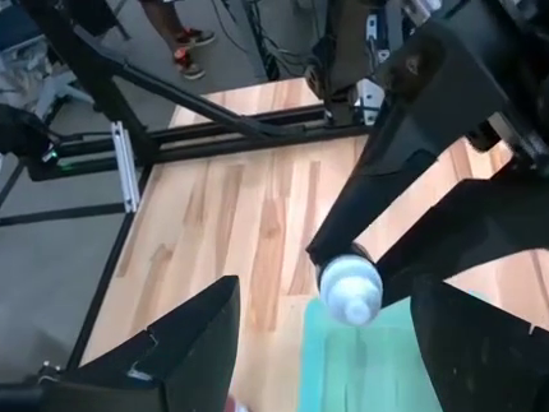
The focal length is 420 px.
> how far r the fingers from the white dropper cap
5 mm
